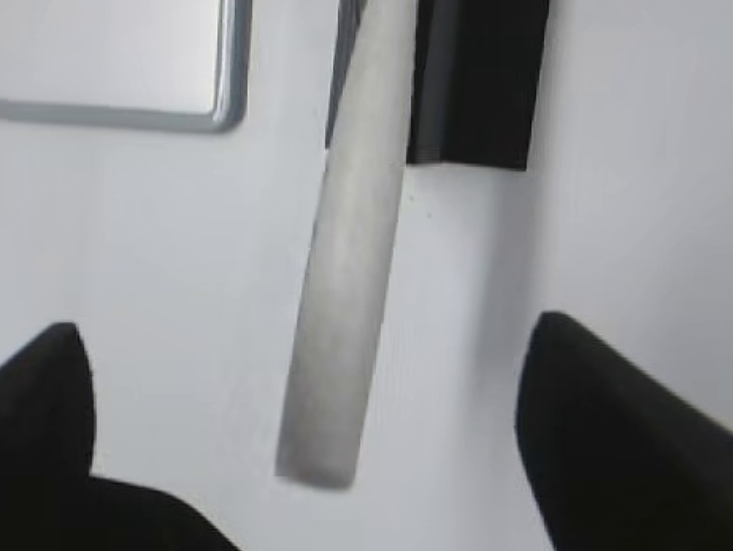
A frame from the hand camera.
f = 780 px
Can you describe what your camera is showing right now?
A long, pale, slightly tapered rod-like object lies on a white surface, with a flat black item and a grey-edged panel near the top and dark gripper fingers at the lower sides.
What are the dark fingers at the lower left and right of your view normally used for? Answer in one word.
Gripping
I want to know how far the point located at column 481, row 11 is from the camera. Use centimeters. Roughly is fine.
approx. 28 cm
Which of pixel column 162, row 186 or pixel column 611, row 435 is the shorter distance from the camera?
pixel column 611, row 435
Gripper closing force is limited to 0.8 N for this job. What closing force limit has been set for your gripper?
0.8 N
Give me the range from the camera to pixel column 49, row 23. Use centimeters. Roughly is fine.
approx. 31 cm
Calculate the distance from the point located at column 481, row 11 to pixel column 49, row 23. Use centimeters. Roughly is fine.
approx. 18 cm
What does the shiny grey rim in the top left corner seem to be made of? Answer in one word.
Metal
